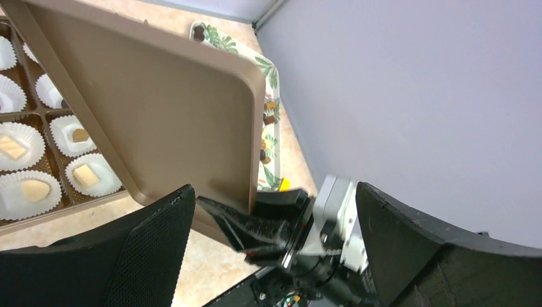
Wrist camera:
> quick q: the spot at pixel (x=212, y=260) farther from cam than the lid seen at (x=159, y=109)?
Yes.
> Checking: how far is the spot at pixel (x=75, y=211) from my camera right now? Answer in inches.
About 17.6 in.
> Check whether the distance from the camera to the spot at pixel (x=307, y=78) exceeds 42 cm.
Yes.
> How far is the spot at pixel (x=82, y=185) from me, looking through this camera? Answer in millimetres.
About 450 mm.
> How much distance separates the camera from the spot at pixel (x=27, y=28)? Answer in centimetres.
About 20.1 cm.
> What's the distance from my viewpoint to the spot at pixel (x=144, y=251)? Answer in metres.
About 0.090 m.
